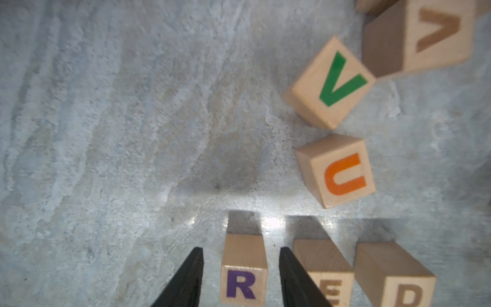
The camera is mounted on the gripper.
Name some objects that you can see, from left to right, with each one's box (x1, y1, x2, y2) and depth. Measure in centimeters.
1. wooden letter block: [220, 234, 268, 306], 10.8 cm
2. wooden letter block: [282, 37, 375, 129], 8.4 cm
3. wooden letter block: [293, 239, 354, 307], 11.2 cm
4. wooden letter block: [296, 134, 375, 208], 9.2 cm
5. wooden letter block: [354, 242, 436, 307], 10.8 cm
6. wooden letter block: [363, 0, 476, 79], 7.8 cm

